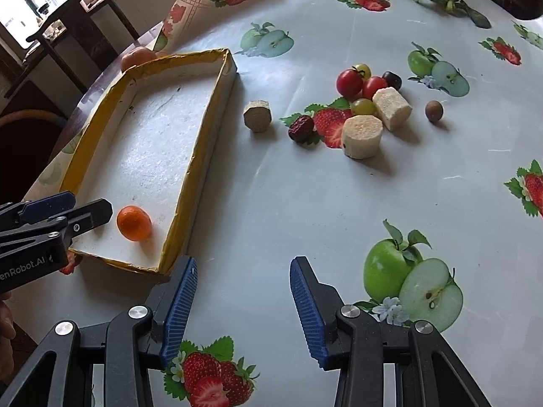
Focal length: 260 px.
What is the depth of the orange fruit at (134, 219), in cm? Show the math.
Actual span ≈ 3.4 cm
Opposite edges: (134, 205), (134, 241)
Span in pixels = 241 - 205 = 36 px
Depth = focal length × actual span / span in pixels = 260 × 3.4 / 36 = 24.6 cm
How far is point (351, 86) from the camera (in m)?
0.245
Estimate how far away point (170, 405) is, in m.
0.165
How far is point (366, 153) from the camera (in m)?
0.214
